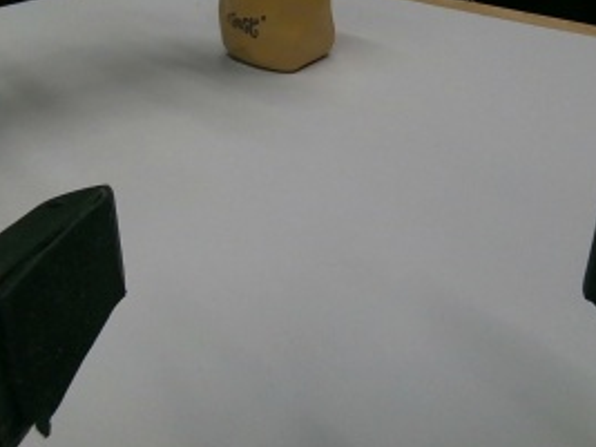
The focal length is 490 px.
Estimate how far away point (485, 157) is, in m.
0.249
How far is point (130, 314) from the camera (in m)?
0.175
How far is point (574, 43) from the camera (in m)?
0.373
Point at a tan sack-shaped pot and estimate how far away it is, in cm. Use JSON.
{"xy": [275, 14], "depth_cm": 31.7}
